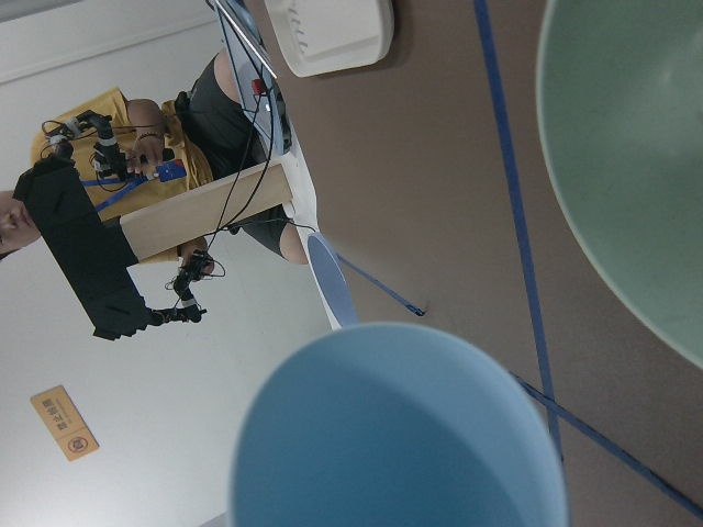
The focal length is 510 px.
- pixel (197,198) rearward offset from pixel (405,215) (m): 0.75
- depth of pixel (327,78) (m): 0.47
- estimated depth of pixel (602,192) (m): 0.17
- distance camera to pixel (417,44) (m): 0.31
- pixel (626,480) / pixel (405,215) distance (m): 0.25
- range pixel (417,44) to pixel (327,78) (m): 0.17
